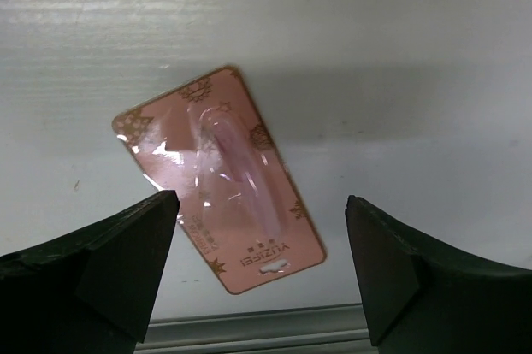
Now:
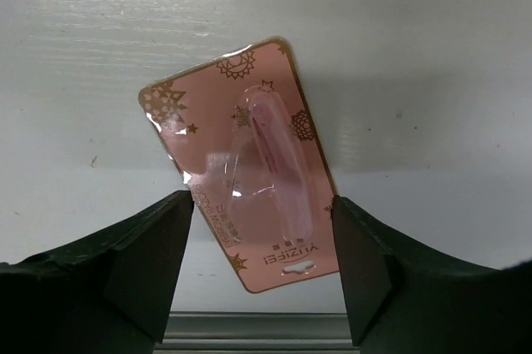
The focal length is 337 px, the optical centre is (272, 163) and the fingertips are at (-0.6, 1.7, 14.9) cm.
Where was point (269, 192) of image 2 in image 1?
[237, 199]
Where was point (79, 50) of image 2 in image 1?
[56, 88]
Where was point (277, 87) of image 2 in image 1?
[233, 107]
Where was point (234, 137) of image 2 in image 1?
[201, 153]
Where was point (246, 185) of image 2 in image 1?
[216, 195]
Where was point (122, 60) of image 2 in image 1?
[95, 94]
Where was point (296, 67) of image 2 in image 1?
[248, 87]
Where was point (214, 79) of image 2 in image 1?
[177, 104]
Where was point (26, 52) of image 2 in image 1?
[9, 93]
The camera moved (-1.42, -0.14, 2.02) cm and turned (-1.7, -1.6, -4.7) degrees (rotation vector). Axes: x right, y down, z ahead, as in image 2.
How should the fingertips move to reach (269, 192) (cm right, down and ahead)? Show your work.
Match in image 1: (237, 199)
Lens distortion: small
Without the rotation = (237, 199) rotated by (1.7, 1.6, 4.7) degrees = (244, 186)
Parallax in x = 244 − 269 = -25 px
Pixels from centre = 244 − 272 = -28 px
Depth = (focal length × move right − pixels from centre × move ahead) / parallax = (337 × (-1.42) − (-28) × 2.02) / (-25) = (-478.54 − (-56.56)) / (-25) = -421.98 / (-25) = 16.9 cm
Right of the camera = (x − centre x) × depth / focal length = (269 − 272) × 16.9 / 337 = -0.2 cm
Down from the camera = (y − centre y) × depth / focal length = (192 − 163) × 16.9 / 337 = 1.5 cm
From the fingertips = (right, down, depth) − fingertips = (-0.2, 1.5, 16.9) − (-0.6, 1.7, 14.9) = (0.4, -0.2, 2.0) cm
Between the fingers? maybe
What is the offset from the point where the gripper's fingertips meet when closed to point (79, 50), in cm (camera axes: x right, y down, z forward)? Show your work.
Match in image 1: (56, 88)
Lens distortion: small
Without the rotation = (56, 88) rotated by (1.7, 1.6, 4.7) degrees = (75, 62)
Parallax in y = 62 − 50 = 12 px
Pixels from centre = 62 − 163 = -101 px
Depth = (focal length × move down − pixels from centre × move ahead) / parallax = (337 × (-0.14) − (-101) × 2.02) / 12 = (-47.18 − (-204.02)) / 12 = 156.84 / 12 = 13.1 cm
Right of the camera = (x − centre x) × depth / focal length = (79 − 272) × 13.1 / 337 = -7.5 cm
Down from the camera = (y − centre y) × depth / focal length = (50 − 163) × 13.1 / 337 = -4.4 cm
From the fingertips = (right, down, depth) − fingertips = (-7.5, -4.4, 13.1) − (-0.6, 1.7, 14.9) = (-6.9, -6.1, -1.8) cm
Between the fingers? no
